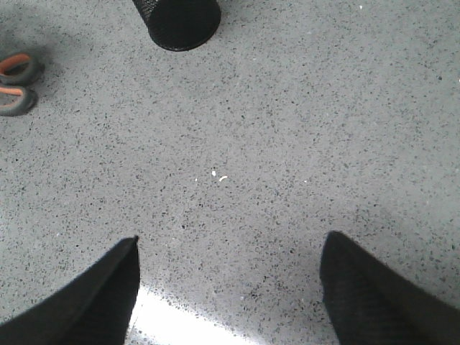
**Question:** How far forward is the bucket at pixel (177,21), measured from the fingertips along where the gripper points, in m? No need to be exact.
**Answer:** 0.30 m.

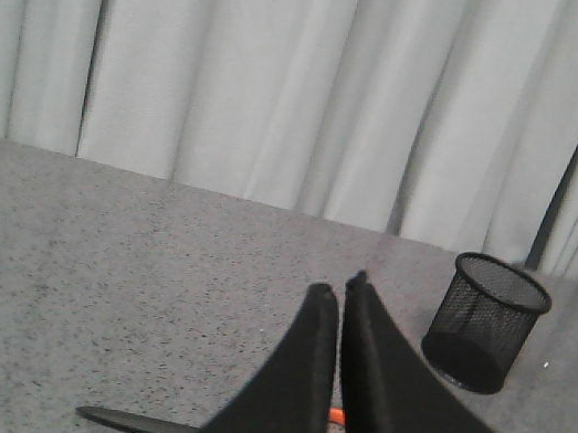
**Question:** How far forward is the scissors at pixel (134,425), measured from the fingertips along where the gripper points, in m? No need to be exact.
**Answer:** 0.16 m.

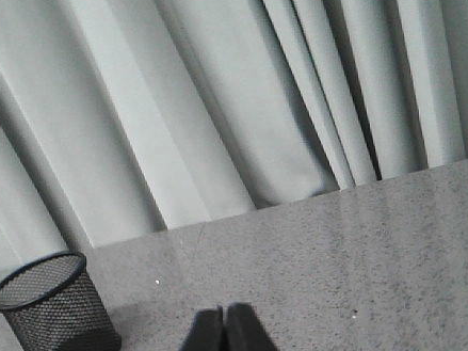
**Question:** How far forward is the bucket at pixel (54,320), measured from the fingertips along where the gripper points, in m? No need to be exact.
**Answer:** 0.29 m.

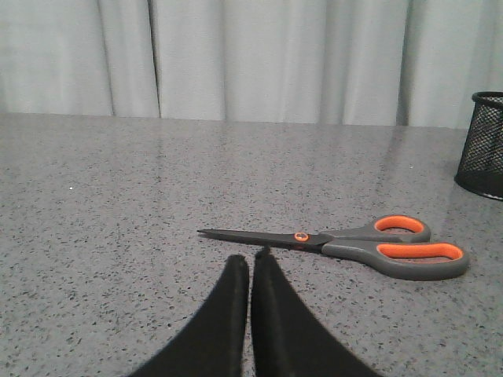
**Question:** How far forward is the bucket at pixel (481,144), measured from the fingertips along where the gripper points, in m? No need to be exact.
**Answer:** 0.29 m.

